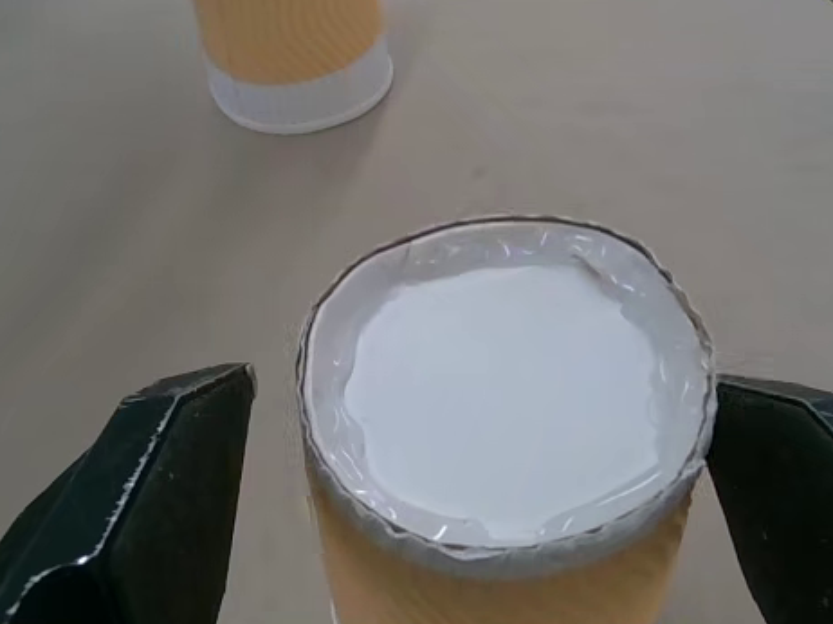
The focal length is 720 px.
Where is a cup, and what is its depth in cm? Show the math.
Location: (509, 377)
Edge pixels: (307, 458), (704, 458)
Apparent size = 704 - 307 = 397 px
True size ≈ 4.6 cm
Distance = focal length · true size / apparent size = 720 · 4.6 / 397 = 8.3 cm
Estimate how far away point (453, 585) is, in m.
0.078
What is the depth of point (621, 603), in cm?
8.1
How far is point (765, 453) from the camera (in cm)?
8.5
